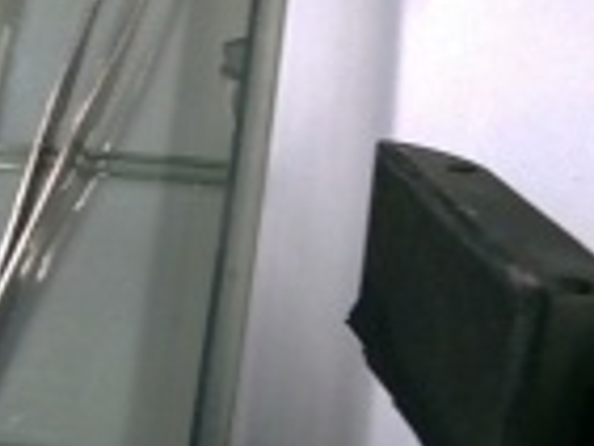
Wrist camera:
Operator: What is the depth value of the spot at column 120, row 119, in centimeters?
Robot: 15.2 centimeters
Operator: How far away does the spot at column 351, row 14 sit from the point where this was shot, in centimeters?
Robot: 15.8 centimeters
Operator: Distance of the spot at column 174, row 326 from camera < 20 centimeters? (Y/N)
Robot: Y
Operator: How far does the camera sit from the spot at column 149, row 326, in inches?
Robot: 5.6 inches
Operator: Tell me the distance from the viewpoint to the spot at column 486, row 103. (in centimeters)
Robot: 15.3 centimeters
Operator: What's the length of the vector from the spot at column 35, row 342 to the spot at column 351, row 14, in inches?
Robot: 3.0 inches
